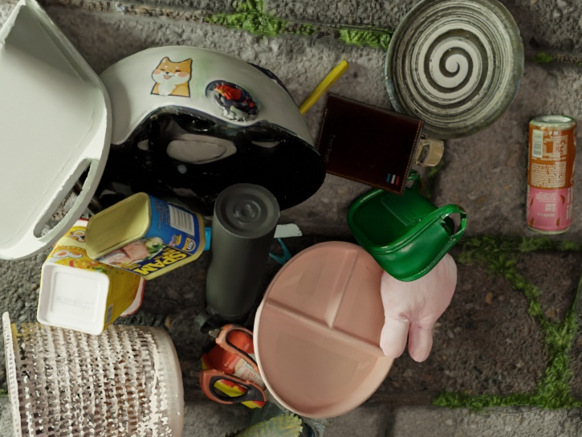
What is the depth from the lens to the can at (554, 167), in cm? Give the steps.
Opposite edges: (552, 114), (549, 234)
Real size across the line of sight: about 15.6 cm
Apparent size = sqrt((552 - 549)^2 + (234 - 114)^2) = 120 px
Focal length: about 740 px
Depth = focal length * real size / apparent size = 740 * 15.6 / 120 = 96.2 cm
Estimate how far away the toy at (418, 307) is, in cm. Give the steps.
Opposite edges: (448, 254), (386, 355)
Real size across the line of sight: about 15.7 cm
Apparent size = sqrt((448 - 386)^2 + (355 - 254)^2) = 119 px
Depth = focal length * real size / apparent size = 740 * 15.7 / 119 = 97.6 cm
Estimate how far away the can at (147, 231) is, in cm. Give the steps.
Opposite edges: (89, 219), (196, 259)
Real size across the line of sight: about 12.2 cm
Apparent size = sqrt((196 - 89)^2 + (259 - 219)^2) = 114 px
Depth = focal length * real size / apparent size = 740 * 12.2 / 114 = 79.2 cm
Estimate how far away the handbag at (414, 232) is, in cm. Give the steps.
Opposite edges: (358, 197), (436, 266)
Real size across the line of sight: about 12.9 cm
Apparent size = sqrt((436 - 358)^2 + (266 - 197)^2) = 104 px
Depth = focal length * real size / apparent size = 740 * 12.9 / 104 = 91.8 cm
